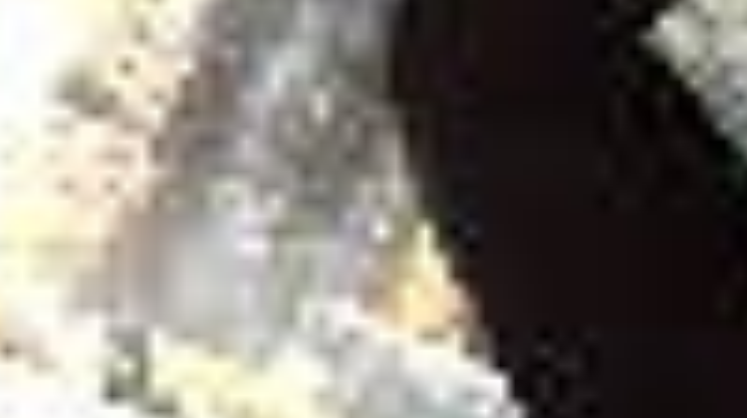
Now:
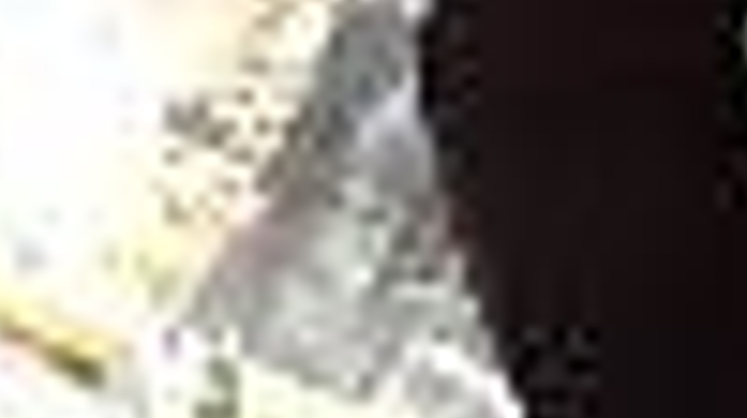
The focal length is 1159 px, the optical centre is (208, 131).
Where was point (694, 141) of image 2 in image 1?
[620, 110]
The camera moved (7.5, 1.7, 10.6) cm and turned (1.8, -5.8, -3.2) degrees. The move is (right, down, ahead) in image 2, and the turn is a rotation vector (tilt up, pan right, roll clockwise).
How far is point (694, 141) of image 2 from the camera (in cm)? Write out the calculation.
Match in image 1: (620, 110)
Lens distortion: too large to triangulate
Depth by eye ≈ 48.9 cm
